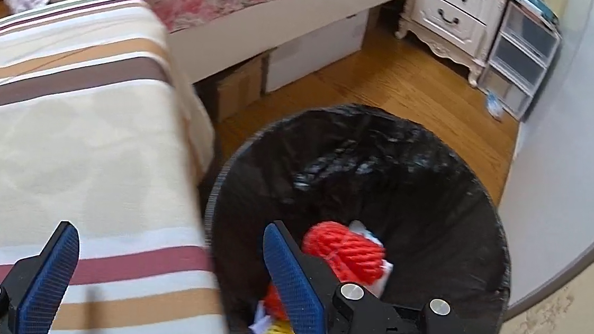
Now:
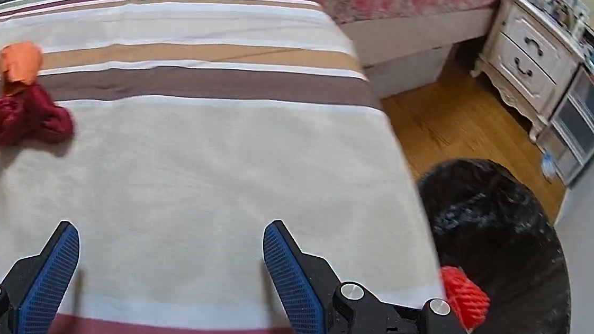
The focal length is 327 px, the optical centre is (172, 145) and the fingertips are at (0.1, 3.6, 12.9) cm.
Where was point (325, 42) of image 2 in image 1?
[124, 33]
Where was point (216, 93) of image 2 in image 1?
[12, 99]
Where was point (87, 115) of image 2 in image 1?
out of view
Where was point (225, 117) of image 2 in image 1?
[9, 116]
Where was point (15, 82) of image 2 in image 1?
out of view
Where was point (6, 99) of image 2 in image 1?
out of view
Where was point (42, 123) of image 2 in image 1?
out of view
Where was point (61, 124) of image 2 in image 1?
out of view
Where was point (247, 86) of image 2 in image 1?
[39, 88]
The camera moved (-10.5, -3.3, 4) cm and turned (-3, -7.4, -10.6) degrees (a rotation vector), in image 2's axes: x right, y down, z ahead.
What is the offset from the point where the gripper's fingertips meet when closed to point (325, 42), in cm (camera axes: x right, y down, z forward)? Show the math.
Same point in image 1: (124, 33)
Lens distortion: too large to triangulate
Estimated depth ≈ 22.3 cm
Right of the camera ≈ 11.8 cm
Down from the camera ≈ -7.9 cm
Offset = (right, down, depth) − fingertips = (11.8, -7.9, 22.3) − (0.1, 3.6, 12.9) = (11.7, -11.5, 9.4) cm
Would closing now pinch that exact spot? no
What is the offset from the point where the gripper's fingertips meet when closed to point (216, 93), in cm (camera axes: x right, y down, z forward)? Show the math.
Same point in image 1: (12, 99)
Lens distortion: too large to triangulate
Estimated depth ≈ 18.5 cm
Right of the camera = (x − centre x) × depth / focal length = (216 − 172) × 18.5 / 327 = 2.5 cm
Down from the camera = (y − centre y) × depth / focal length = (93 − 145) × 18.5 / 327 = -2.9 cm
Offset = (right, down, depth) − fingertips = (2.5, -2.9, 18.5) − (0.1, 3.6, 12.9) = (2.4, -6.5, 5.6) cm
Would closing now pinch that exact spot? no
